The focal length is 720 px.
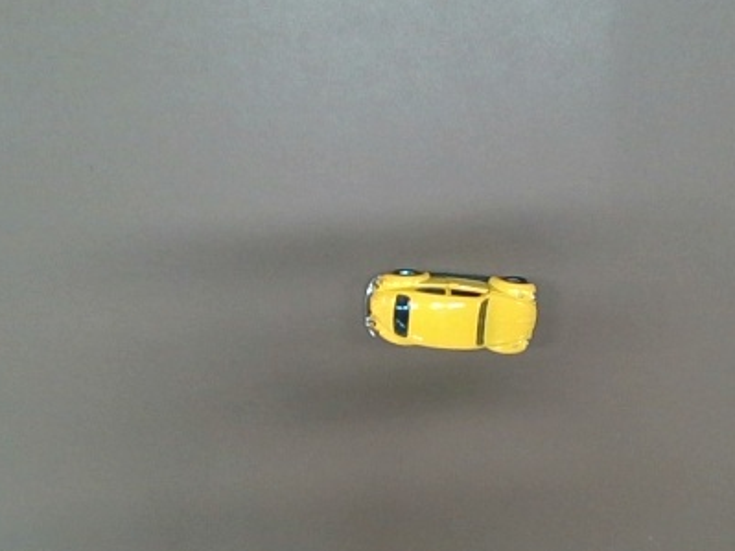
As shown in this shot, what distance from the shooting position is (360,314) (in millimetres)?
471

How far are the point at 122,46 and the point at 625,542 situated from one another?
0.47m

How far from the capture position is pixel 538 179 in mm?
445

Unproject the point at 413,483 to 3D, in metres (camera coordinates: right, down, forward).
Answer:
(0.033, 0.147, 0.495)

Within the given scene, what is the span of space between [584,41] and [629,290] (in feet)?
0.52

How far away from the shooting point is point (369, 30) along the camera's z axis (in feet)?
1.42

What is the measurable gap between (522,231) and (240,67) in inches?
7.81

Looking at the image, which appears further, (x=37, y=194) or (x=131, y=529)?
(x=131, y=529)

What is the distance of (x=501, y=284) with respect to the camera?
444mm

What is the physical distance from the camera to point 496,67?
432 millimetres

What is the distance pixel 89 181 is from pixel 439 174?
0.22 metres

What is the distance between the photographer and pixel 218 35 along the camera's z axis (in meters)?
0.44

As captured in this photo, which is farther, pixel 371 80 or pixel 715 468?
pixel 715 468

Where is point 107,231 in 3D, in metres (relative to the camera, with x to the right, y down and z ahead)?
(-0.162, -0.027, 0.467)

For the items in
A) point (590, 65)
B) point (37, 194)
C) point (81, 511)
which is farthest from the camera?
point (81, 511)

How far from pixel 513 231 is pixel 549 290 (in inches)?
1.83

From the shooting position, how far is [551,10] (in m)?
0.42

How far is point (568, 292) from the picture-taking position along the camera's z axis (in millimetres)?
460

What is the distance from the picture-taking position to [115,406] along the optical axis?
0.49m

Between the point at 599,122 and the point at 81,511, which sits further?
the point at 81,511

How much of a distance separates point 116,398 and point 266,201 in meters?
0.17

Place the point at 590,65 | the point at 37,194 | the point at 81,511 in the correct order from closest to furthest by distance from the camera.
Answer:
the point at 590,65, the point at 37,194, the point at 81,511

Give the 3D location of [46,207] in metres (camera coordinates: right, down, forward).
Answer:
(-0.198, -0.042, 0.465)
